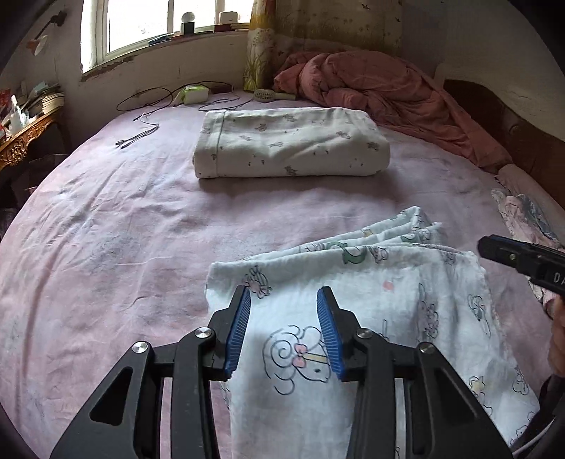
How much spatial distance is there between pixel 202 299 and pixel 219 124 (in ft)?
0.895

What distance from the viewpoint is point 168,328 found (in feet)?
0.499

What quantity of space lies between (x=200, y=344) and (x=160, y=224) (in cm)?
21.2

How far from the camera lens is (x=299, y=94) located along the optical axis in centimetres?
73.8

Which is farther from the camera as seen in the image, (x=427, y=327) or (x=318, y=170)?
(x=318, y=170)

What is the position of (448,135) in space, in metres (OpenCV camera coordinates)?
(0.627, -0.378, 0.568)

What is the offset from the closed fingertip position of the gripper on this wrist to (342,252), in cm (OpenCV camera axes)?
(4.8, -2.2, 3.2)

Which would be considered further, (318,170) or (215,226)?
(318,170)

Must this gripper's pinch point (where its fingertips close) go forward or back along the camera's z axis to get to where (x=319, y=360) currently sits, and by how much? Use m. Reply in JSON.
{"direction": "back", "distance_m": 0.024}

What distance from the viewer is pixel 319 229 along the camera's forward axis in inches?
9.62

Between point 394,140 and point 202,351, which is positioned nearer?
point 202,351

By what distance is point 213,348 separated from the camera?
70mm

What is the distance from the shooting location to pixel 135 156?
1.214 feet

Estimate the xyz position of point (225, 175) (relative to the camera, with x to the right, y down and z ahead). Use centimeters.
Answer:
(-8.1, -8.9, 30.3)

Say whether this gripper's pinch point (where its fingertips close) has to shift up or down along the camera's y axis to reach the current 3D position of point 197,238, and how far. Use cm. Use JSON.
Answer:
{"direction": "up", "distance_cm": 3.2}

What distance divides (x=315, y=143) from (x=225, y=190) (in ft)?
0.486

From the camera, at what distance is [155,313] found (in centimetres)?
15.9

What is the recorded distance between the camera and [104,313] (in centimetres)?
14.7

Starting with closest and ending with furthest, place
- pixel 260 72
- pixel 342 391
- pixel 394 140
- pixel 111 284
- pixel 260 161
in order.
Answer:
1. pixel 342 391
2. pixel 111 284
3. pixel 260 161
4. pixel 394 140
5. pixel 260 72

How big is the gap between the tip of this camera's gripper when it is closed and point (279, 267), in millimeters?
24

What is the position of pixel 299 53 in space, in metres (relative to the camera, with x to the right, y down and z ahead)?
(0.080, -0.784, 0.686)

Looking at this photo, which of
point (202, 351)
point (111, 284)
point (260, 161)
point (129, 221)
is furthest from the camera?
point (260, 161)

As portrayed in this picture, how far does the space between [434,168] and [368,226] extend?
14.23 inches

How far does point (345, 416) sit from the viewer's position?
85 mm

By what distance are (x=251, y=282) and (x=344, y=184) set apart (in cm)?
23.7

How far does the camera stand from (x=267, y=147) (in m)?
0.294

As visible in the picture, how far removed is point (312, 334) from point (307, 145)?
26.1 centimetres
